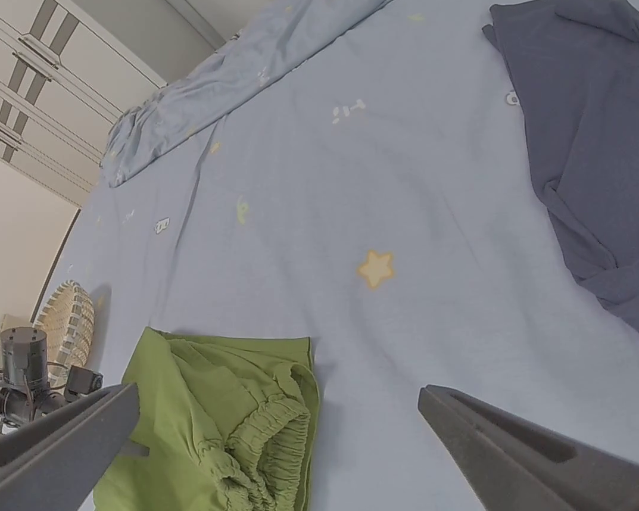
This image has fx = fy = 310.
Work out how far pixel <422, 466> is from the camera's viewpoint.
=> 7.4 inches
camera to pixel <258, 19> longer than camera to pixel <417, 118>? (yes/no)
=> yes
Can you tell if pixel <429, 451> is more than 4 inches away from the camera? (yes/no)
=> yes
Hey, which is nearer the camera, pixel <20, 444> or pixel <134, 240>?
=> pixel <20, 444>
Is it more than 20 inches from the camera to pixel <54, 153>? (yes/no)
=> yes
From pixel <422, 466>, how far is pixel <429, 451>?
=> 0.5 inches
